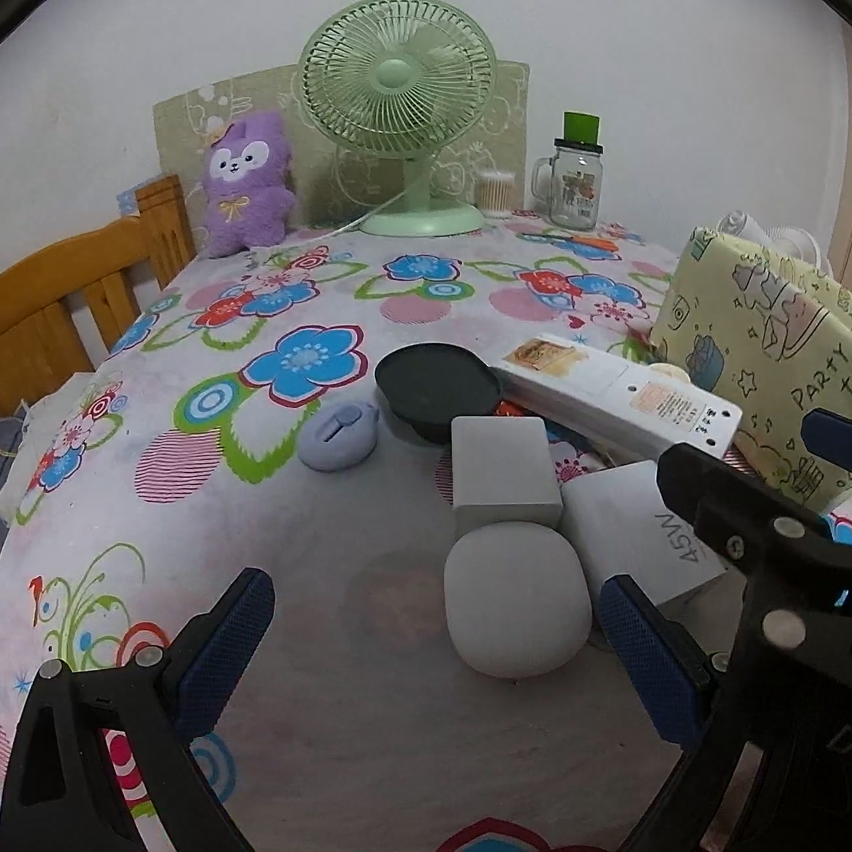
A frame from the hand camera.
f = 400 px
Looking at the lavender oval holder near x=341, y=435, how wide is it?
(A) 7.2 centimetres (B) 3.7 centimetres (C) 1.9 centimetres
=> B
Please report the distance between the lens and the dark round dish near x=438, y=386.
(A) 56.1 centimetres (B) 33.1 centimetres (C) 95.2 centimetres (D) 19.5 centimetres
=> D
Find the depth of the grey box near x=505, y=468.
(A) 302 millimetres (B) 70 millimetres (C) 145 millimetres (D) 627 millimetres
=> C
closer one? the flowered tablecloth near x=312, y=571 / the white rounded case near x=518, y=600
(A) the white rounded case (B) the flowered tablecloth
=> A
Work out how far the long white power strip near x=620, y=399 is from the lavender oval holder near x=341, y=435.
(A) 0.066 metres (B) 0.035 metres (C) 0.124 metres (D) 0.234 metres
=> C
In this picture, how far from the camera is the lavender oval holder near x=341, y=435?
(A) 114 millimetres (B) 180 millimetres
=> B
